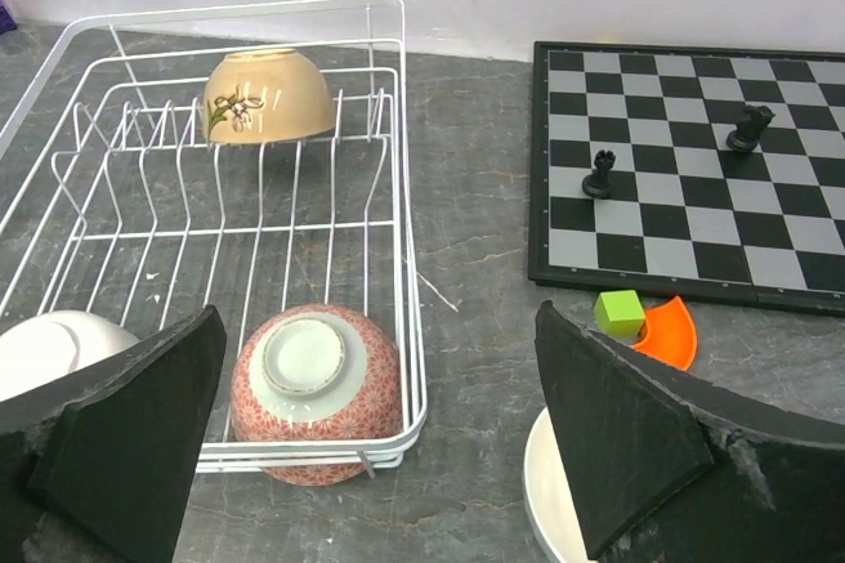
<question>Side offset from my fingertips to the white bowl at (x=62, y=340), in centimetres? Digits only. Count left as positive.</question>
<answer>+19.4</answer>
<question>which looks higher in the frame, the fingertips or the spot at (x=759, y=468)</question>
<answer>the fingertips</answer>
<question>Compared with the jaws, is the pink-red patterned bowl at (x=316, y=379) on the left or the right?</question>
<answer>left</answer>
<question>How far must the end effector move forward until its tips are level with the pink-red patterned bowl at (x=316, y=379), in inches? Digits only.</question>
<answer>2.4</answer>
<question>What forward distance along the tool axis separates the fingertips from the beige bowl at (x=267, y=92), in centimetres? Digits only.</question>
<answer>29.0</answer>
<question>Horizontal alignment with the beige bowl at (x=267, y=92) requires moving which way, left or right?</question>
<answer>left</answer>
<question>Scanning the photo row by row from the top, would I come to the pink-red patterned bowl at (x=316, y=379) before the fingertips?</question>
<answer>no</answer>
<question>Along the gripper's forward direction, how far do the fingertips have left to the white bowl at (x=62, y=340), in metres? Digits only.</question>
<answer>0.091</answer>
